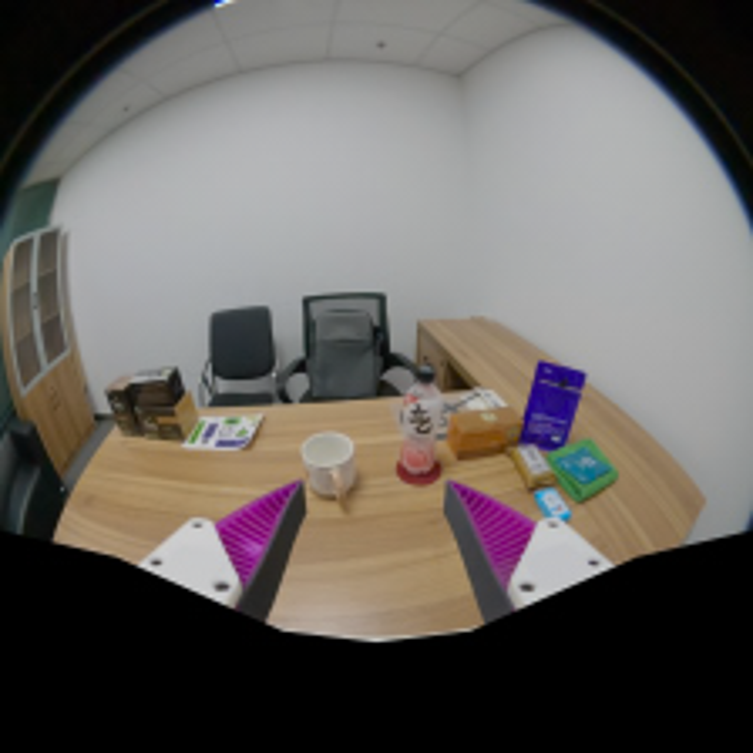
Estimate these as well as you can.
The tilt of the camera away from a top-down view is 64°.
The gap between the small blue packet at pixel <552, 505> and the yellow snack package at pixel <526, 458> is 0.021 m.
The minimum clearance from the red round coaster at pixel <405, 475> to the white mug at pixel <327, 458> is 0.091 m.
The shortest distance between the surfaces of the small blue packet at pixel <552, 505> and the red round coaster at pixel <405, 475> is 0.191 m.
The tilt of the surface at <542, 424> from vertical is 14°.
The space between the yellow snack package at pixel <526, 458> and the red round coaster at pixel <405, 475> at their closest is 0.160 m.
